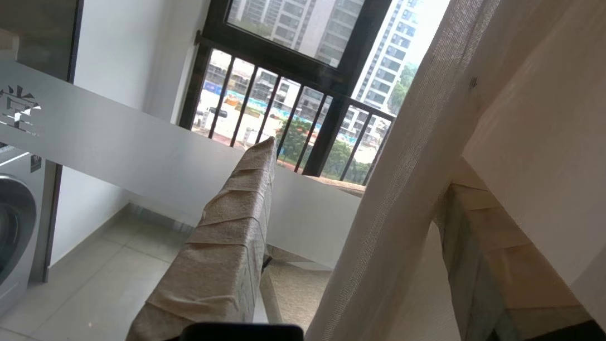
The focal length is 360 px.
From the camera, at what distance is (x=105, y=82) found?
1297 mm

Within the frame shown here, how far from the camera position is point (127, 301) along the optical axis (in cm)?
150.2

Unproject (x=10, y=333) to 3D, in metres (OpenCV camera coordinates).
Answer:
(-0.971, 0.542, 1.271)

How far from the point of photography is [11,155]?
99.6cm

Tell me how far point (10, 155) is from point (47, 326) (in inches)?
27.07

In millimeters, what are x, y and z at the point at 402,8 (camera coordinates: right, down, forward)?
(452, -724, 1598)

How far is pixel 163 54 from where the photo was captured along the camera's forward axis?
1593 millimetres

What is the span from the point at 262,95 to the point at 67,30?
848 millimetres

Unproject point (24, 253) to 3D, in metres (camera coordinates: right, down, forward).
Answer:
(-0.861, 0.258, 1.177)

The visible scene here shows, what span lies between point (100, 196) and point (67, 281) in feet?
1.146

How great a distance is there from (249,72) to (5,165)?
101.9 centimetres

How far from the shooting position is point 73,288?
1476 mm

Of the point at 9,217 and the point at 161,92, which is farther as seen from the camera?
the point at 161,92

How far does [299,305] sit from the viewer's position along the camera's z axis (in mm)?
1305

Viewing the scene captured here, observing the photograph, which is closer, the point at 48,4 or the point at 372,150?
the point at 48,4

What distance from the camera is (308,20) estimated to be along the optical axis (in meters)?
1.651

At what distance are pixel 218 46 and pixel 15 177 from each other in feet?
3.207

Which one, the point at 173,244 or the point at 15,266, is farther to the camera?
the point at 173,244

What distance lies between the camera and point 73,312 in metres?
1.395

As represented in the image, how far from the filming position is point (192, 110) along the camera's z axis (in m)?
1.826

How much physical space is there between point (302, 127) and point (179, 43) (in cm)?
67.0
